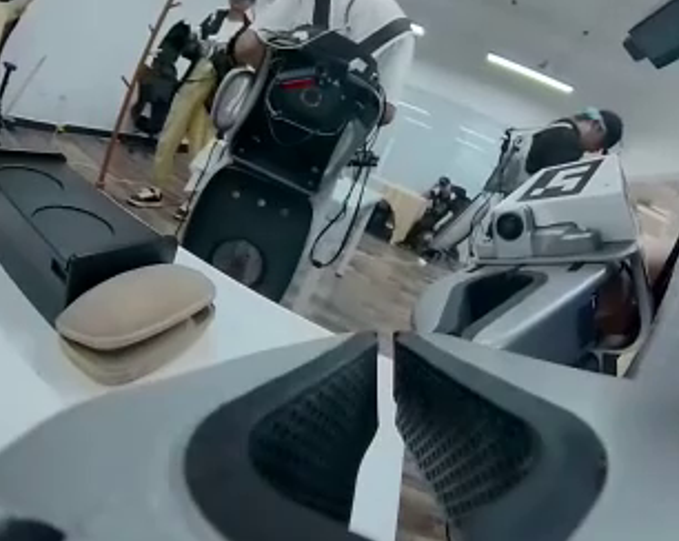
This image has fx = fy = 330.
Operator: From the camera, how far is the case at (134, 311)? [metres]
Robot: about 0.27 metres
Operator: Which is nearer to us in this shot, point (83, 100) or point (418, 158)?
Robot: point (83, 100)
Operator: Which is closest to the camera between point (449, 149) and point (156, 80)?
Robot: point (156, 80)
